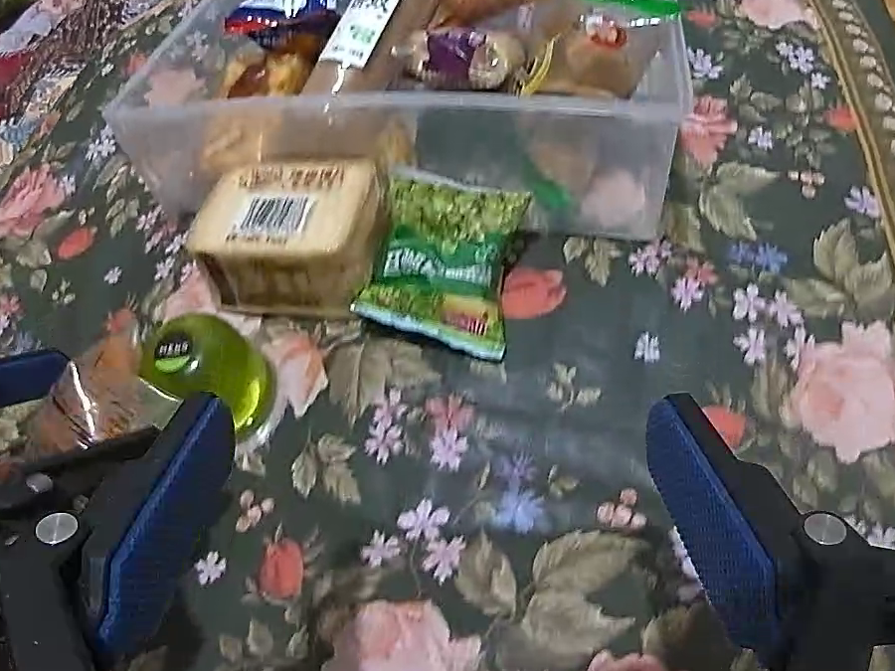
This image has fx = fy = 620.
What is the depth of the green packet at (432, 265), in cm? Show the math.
Real span ~ 4.9 cm
Opposite edges: (376, 256), (504, 277)
Span in the image = sqrt((504 - 376)**2 + (277 - 256)**2) = 130 px
Distance = focal length * real span / span in the image = 620 * 4.9 / 130 = 23.4 cm
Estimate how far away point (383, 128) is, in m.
0.231
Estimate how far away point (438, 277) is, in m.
0.221
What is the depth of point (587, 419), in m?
0.199
